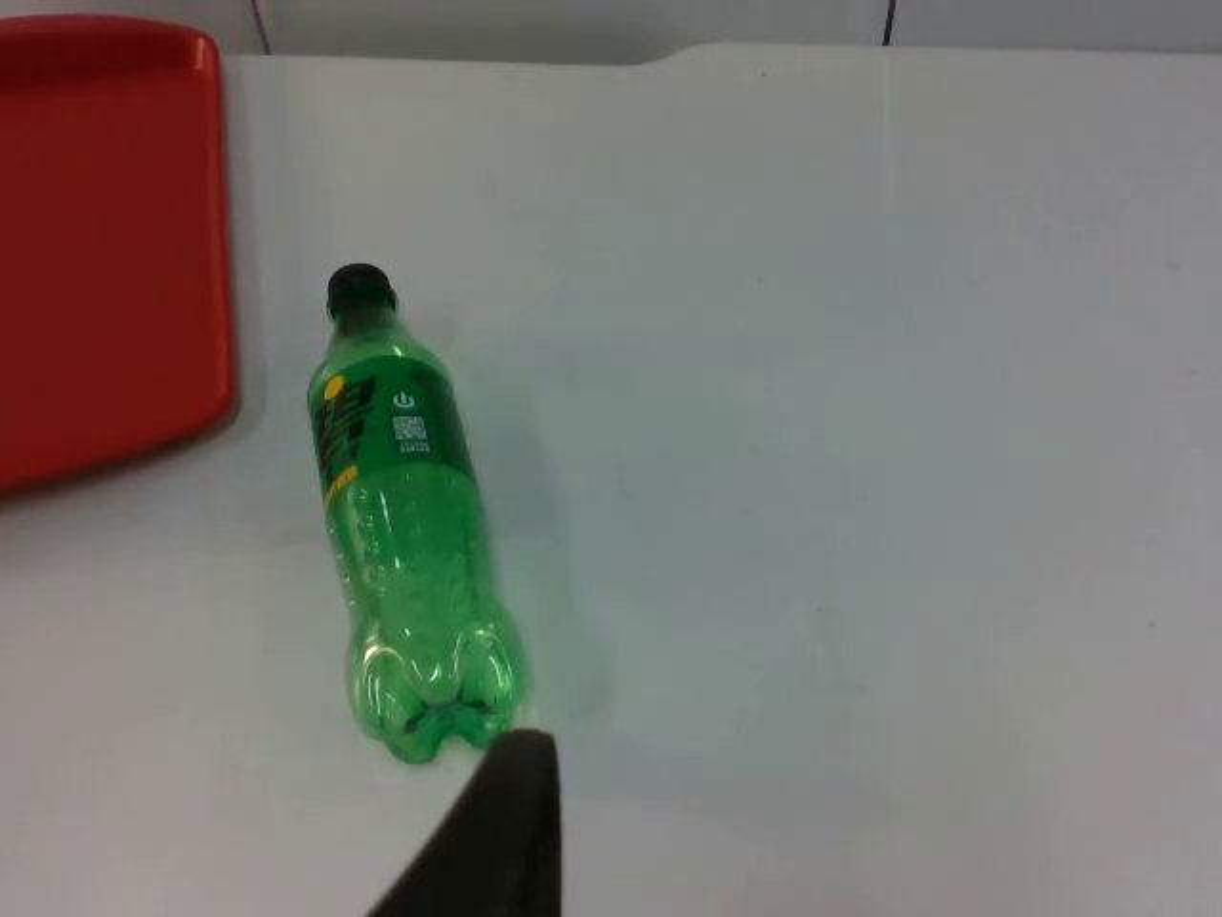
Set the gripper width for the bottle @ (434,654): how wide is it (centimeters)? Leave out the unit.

5.8

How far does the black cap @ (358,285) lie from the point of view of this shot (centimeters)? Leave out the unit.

53.2

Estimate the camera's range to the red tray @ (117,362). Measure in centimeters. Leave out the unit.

56.1

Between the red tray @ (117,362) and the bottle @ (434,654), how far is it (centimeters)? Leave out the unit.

26.6

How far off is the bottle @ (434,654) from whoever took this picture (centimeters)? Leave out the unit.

40.0

